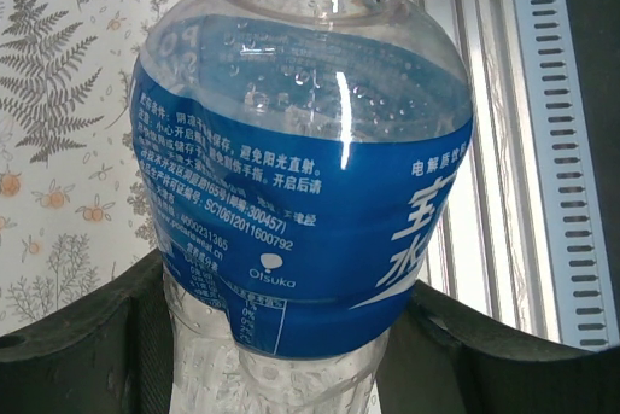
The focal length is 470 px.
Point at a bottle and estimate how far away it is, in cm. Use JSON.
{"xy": [302, 100], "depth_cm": 6.6}
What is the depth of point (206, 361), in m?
0.11
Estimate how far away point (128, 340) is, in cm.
9.4
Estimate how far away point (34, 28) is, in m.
0.41
